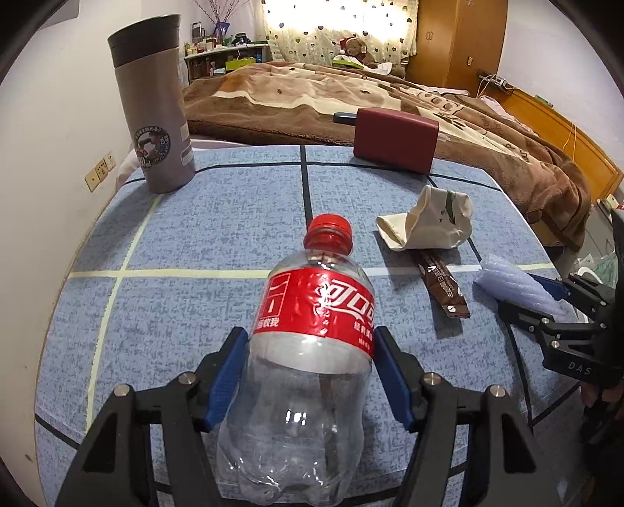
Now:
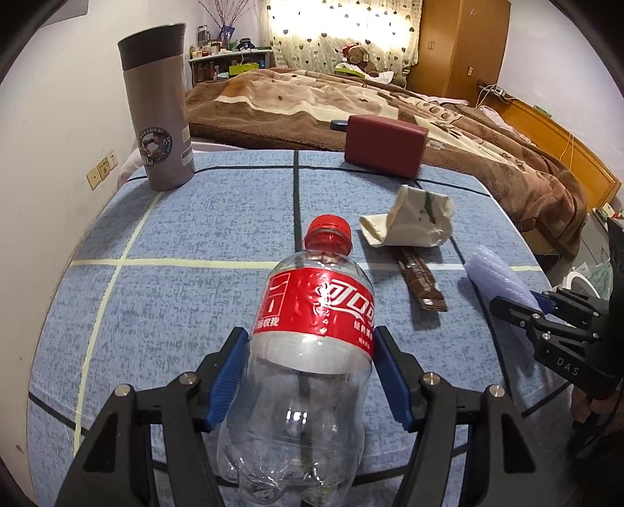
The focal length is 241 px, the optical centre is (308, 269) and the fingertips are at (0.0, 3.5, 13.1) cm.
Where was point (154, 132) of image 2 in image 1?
[150, 131]
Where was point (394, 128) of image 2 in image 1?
[405, 121]
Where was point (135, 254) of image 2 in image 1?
[135, 264]
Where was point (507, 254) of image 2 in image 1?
[521, 252]
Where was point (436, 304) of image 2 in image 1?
[459, 310]
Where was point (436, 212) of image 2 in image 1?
[456, 212]
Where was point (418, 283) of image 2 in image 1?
[440, 288]
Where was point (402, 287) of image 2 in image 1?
[423, 293]
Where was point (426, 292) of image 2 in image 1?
[449, 298]
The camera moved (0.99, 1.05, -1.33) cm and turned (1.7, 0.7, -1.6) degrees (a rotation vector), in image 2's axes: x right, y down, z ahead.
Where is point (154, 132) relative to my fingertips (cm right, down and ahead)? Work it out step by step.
In image 1: (150, 131)
Lens distortion: too large to triangulate
Depth by eye ≈ 18.3 cm
Right of the camera ≈ -16.1 cm
Down from the camera ≈ -14.4 cm
From the fingertips = (right, down, depth) - fingertips = (-16.1, -14.4, 18.3) - (0.0, 3.5, 13.1) = (-16.1, -17.9, 5.2) cm
Between the fingers? no
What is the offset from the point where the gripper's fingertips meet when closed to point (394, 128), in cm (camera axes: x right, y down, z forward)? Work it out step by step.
In image 1: (405, 121)
Lens distortion: too large to triangulate
Depth by eye ≈ 23.5 cm
Right of the camera ≈ 10.2 cm
Down from the camera ≈ -16.7 cm
From the fingertips = (right, down, depth) - fingertips = (10.2, -16.7, 23.5) - (0.0, 3.5, 13.1) = (10.2, -20.2, 10.4) cm
Between the fingers? no
